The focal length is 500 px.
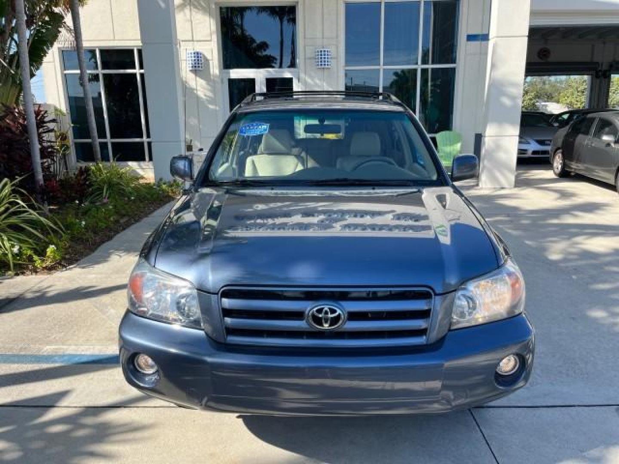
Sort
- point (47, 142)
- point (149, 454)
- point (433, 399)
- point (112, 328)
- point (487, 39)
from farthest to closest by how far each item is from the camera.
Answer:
point (487, 39) > point (47, 142) > point (112, 328) > point (149, 454) > point (433, 399)

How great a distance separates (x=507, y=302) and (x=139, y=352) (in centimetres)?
179

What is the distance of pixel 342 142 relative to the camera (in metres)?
3.86

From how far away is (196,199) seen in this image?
3320 mm

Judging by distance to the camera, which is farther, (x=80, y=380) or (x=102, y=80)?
(x=102, y=80)

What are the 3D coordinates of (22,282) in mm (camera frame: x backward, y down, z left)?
(-5344, 533, 3061)

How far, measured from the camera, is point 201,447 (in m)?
2.78

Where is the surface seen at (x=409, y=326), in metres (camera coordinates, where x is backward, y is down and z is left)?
(-2.27, 0.43, -0.45)

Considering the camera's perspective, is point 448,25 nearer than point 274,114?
No

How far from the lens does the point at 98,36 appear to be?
12.7m

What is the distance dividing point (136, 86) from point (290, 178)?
11.0 meters

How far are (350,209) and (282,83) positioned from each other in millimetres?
10815

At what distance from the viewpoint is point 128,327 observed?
246cm

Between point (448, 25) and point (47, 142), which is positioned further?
point (448, 25)

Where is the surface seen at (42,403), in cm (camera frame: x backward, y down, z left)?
(-322, 110, 171)

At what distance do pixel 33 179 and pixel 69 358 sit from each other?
4.90 m

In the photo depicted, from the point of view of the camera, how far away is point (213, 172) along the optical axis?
148 inches

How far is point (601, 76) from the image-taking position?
81.1 feet

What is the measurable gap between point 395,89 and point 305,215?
37.2 feet

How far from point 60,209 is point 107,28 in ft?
22.4

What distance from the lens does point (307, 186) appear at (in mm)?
3447

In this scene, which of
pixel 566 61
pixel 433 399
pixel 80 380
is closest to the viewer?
pixel 433 399

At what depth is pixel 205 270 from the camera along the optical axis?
7.70ft
